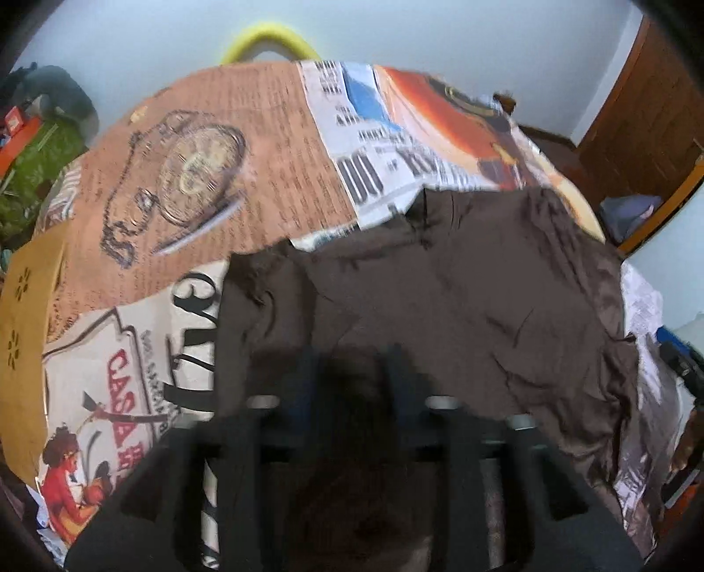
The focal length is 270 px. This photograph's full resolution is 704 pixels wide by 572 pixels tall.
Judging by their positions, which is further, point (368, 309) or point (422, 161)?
point (422, 161)

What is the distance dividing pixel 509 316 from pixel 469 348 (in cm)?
4.0

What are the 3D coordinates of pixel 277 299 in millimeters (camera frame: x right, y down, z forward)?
(-44, 9, 152)

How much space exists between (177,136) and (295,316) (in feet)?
1.008

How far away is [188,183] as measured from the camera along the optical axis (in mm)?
254

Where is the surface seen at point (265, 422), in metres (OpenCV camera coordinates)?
(-0.025, 0.039, 0.067)

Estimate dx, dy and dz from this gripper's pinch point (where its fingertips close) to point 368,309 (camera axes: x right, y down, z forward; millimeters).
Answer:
(9, -20, 36)

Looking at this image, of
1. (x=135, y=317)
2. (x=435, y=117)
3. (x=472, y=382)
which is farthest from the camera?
(x=435, y=117)

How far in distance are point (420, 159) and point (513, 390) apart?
0.670 ft

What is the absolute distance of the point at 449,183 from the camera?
0.682ft

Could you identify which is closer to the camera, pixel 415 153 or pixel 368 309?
pixel 368 309

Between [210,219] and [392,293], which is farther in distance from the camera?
[210,219]

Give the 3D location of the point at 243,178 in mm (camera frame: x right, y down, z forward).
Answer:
(-112, -107, 245)

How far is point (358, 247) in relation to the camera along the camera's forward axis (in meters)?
0.197

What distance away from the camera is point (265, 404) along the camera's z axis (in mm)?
75

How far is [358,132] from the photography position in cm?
28.1

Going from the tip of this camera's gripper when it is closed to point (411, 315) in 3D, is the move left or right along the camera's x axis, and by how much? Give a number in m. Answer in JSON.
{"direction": "right", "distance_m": 0.035}

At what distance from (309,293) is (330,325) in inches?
0.95

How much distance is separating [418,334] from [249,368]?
3.87 inches

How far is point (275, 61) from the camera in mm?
342

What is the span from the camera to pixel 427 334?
0.503 feet

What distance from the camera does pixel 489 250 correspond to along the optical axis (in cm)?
17.6

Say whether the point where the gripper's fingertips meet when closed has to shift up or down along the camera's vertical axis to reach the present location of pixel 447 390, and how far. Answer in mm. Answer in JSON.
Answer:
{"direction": "down", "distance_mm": 21}

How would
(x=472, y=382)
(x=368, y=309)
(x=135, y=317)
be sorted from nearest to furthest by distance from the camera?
(x=472, y=382) → (x=368, y=309) → (x=135, y=317)

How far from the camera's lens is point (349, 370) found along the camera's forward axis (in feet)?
0.451

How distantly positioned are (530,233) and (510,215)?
2.2cm

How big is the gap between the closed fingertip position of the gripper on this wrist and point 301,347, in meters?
0.032
